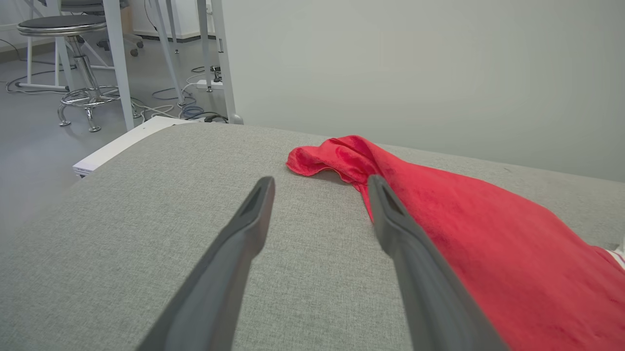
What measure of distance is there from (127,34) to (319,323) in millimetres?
3140

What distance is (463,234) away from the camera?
209mm

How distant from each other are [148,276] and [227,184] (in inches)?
5.08

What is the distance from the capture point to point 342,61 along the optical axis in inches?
22.49

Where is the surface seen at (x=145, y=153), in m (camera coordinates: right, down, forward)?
(-0.257, -0.022, 0.364)

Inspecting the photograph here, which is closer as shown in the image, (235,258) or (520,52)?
(235,258)

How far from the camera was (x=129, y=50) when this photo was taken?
2.123 metres

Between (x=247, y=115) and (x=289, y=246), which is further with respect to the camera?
(x=247, y=115)

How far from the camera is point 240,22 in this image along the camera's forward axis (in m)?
0.575

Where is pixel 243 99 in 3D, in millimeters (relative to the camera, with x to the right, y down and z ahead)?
(-201, -204, 705)

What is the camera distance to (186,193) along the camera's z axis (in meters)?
0.288

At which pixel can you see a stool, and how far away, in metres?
[78, 55], 1.001 metres

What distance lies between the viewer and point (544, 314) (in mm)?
162

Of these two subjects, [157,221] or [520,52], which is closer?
[157,221]

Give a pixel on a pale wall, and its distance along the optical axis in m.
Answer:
[414, 74], 0.548 m

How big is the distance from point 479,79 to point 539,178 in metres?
0.261

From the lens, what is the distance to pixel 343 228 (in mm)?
254

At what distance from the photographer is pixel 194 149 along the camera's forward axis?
372mm

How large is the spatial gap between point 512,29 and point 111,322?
0.737m
